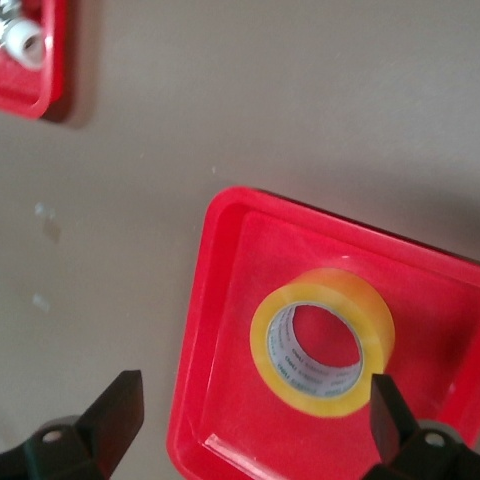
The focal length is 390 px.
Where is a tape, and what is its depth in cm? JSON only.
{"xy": [364, 330], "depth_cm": 28.2}
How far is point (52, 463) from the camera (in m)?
0.095
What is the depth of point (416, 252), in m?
0.278
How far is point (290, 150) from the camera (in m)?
0.333
